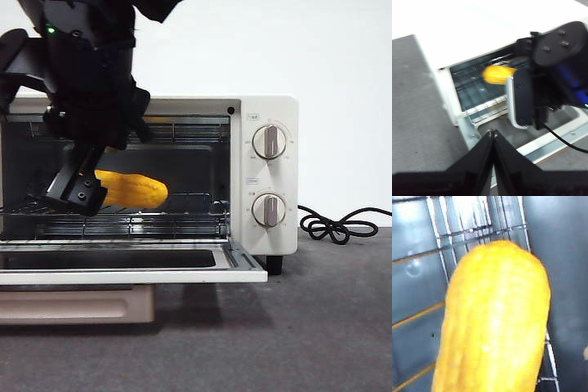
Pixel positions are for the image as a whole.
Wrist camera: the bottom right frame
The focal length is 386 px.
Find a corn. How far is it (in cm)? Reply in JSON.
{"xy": [491, 362], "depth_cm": 14.3}
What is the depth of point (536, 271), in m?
0.158
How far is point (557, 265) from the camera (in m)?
0.311
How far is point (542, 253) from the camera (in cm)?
31.3
